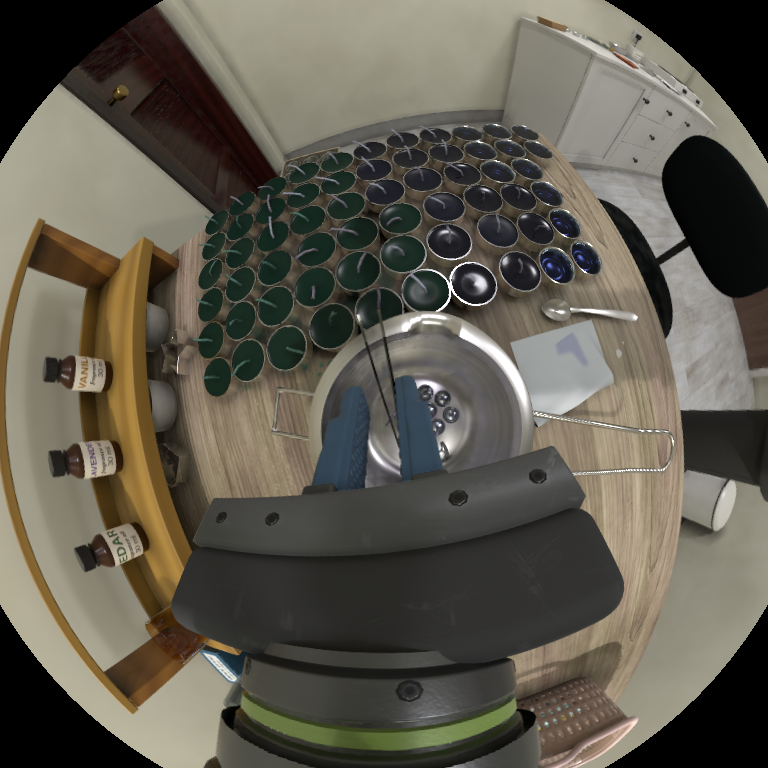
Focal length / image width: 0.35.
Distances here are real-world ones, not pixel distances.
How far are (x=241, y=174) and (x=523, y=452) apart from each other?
1.43 metres

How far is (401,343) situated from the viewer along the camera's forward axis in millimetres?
168

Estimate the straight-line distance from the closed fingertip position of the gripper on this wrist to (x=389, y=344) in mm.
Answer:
33

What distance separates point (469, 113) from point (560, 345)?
5.781ft

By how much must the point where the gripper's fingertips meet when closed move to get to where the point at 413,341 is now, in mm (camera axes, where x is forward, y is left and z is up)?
(13, -20, 34)

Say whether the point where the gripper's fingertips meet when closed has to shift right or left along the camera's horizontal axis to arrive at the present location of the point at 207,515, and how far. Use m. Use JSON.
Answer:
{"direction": "left", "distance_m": 0.057}

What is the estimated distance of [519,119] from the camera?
83.7cm

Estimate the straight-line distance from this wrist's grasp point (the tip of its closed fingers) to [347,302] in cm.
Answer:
10.4

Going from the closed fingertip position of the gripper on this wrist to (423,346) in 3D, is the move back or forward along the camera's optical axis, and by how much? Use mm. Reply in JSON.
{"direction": "forward", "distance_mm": 22}

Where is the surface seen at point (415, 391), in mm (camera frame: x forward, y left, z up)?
(132, -16, -4)

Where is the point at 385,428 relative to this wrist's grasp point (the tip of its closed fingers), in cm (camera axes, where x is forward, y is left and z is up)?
(4.8, -0.2, -2.7)

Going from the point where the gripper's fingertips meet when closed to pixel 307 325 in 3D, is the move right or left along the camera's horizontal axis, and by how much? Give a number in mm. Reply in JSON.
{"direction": "left", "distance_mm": 65}

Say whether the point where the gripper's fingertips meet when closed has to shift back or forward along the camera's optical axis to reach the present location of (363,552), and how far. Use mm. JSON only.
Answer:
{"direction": "back", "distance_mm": 103}

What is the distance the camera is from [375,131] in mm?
1023

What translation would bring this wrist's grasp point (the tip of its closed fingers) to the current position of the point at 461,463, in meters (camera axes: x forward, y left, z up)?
(0.037, -0.060, -0.054)

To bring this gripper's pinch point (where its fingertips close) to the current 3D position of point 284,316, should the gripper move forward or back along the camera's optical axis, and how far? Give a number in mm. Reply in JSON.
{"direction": "forward", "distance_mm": 57}

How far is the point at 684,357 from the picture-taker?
2.507 ft

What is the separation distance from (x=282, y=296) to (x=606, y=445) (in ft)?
1.05

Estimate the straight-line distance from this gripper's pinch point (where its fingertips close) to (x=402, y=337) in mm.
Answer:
36

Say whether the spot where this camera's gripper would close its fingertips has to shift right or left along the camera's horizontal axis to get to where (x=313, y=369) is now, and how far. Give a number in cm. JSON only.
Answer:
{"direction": "left", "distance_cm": 5.8}
